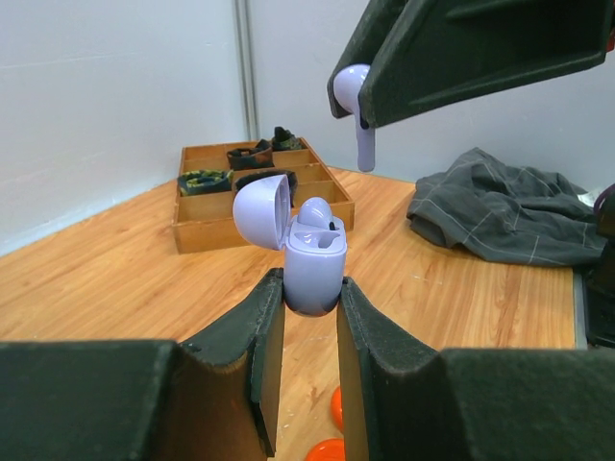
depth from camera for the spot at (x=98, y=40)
It's 23.7 inches away.
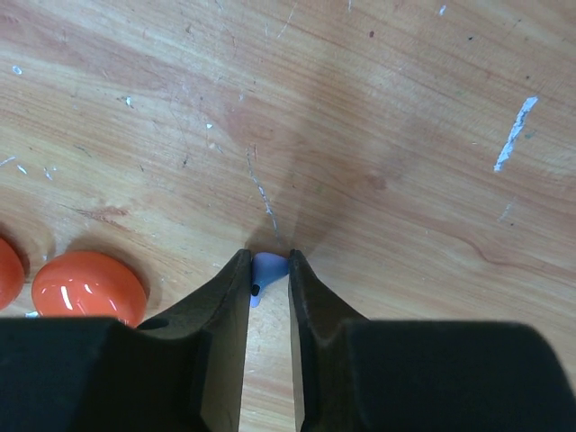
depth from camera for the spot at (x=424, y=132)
It's 4.7 inches away.
